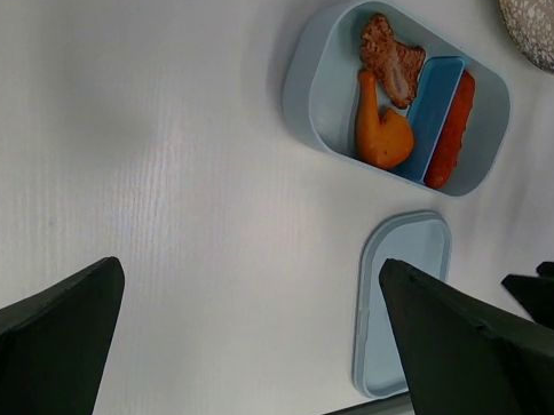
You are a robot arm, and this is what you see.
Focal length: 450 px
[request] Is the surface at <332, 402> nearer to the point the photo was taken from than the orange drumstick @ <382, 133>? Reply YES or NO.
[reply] NO
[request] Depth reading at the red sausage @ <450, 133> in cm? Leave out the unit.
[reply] 35
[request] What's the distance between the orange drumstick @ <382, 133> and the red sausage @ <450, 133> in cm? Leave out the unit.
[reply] 6
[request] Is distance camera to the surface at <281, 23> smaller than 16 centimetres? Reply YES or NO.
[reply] NO
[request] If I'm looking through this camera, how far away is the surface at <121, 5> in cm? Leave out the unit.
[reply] 25
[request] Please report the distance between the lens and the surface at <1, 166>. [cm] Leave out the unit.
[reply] 24
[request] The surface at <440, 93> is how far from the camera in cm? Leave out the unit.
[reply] 34
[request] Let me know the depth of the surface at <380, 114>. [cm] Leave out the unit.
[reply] 35
